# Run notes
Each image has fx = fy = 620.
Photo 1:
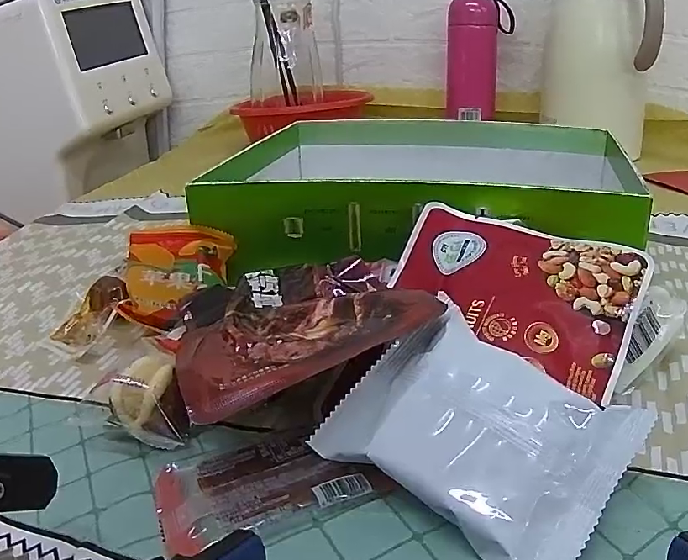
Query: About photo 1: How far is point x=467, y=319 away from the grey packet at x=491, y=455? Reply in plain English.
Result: Taking depth into account, point x=467, y=319 and the grey packet at x=491, y=455 are 3.3 in apart.
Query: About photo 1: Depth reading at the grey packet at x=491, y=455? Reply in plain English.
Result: Along the camera's viewing axis, the grey packet at x=491, y=455 is 7.5 in out.
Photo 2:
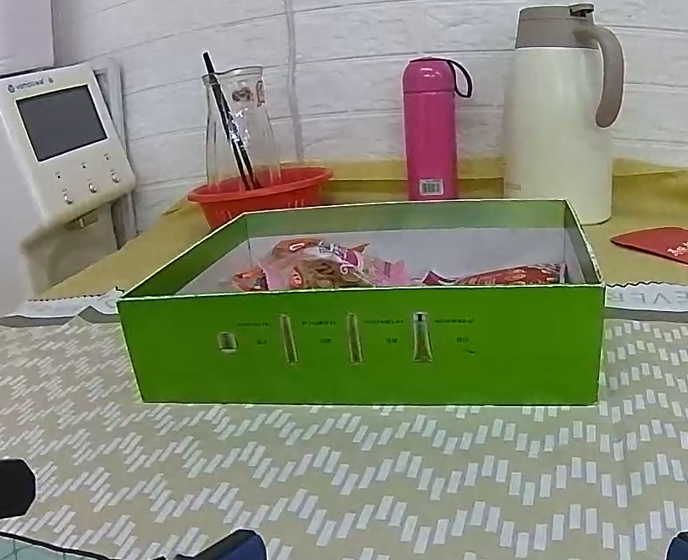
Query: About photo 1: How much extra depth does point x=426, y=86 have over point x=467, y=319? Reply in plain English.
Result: How much farther point x=426, y=86 is than point x=467, y=319 from the camera: 23.1 in.
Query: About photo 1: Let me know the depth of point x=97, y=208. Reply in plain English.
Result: The z-distance from the camera to point x=97, y=208 is 25.2 in.
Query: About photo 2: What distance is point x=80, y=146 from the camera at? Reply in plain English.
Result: The distance from the camera to point x=80, y=146 comes out to 33.2 in.
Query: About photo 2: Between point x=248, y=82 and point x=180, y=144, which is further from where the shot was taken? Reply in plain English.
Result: Between point x=180, y=144 and point x=248, y=82, the one lying at greater depth is point x=180, y=144.
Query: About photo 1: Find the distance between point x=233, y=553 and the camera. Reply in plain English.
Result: From the lens, point x=233, y=553 is about 4.2 in away.
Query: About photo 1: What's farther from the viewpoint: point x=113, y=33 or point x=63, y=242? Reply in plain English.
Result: Comparing point x=63, y=242 and point x=113, y=33, the more distant object is point x=113, y=33.
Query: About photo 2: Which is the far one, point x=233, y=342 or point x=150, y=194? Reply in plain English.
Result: When point x=233, y=342 and point x=150, y=194 are compared by camera distance, the farther is point x=150, y=194.
